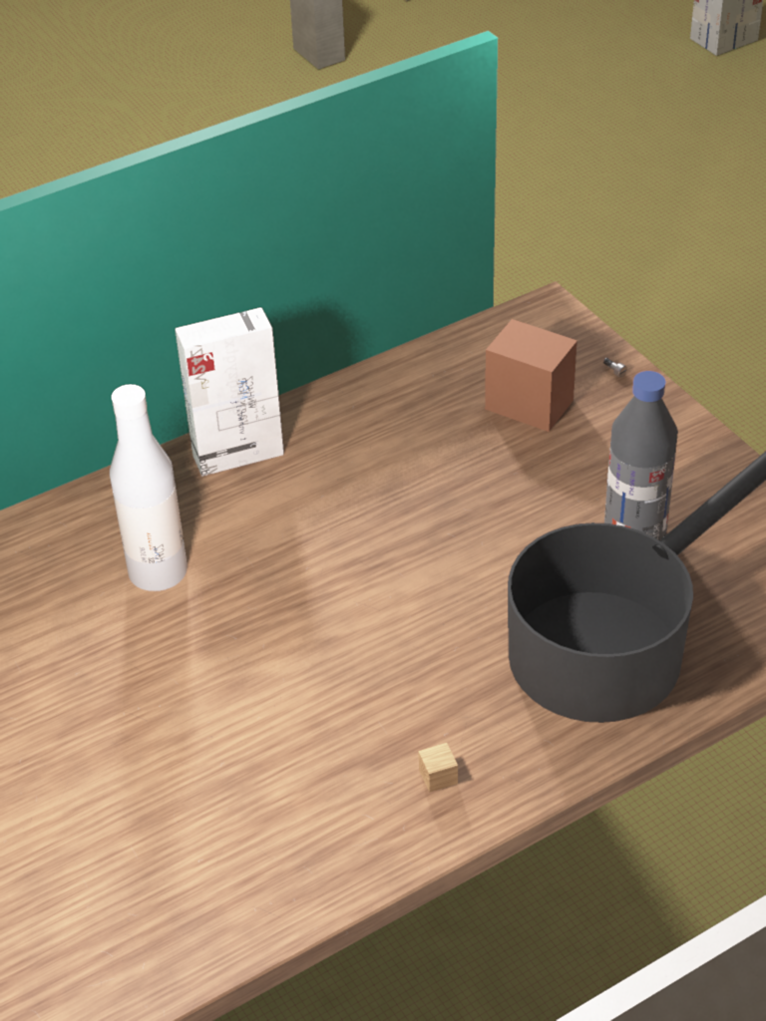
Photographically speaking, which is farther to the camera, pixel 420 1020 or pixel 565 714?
pixel 420 1020

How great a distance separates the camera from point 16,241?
1.86 metres

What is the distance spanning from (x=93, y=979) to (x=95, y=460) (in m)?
0.79

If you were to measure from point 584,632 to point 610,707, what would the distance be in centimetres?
11.1

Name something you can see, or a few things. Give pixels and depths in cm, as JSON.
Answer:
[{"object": "bolt", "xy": [617, 368], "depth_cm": 198.7}]

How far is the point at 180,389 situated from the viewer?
2.11 m

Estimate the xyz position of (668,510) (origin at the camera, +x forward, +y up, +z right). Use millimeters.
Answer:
(1775, 1, 286)

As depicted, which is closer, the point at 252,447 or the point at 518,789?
the point at 518,789

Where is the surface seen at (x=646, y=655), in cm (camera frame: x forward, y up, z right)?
(158.5, -12.9, 23.5)

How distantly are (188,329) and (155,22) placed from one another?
2662 mm

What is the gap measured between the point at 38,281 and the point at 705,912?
4.100ft

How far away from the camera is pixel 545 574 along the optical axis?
1720mm

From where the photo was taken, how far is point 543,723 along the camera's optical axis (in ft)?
5.39

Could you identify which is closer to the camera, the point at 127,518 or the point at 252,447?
the point at 127,518

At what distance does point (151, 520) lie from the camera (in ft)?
5.62

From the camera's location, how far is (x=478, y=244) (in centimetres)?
223.5

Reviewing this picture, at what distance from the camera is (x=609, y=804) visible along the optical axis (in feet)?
8.41

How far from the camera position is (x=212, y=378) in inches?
71.47
